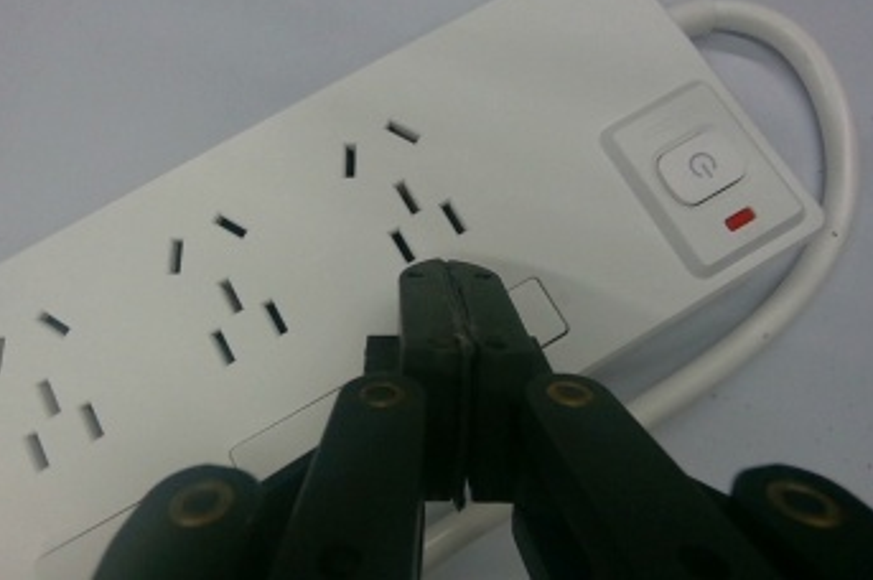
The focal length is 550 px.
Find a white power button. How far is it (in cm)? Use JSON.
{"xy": [701, 166], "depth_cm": 11.9}
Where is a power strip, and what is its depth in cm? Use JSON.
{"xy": [540, 148], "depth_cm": 12.4}
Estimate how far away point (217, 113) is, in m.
0.158
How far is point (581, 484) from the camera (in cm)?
5.7
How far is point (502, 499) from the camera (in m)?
0.077
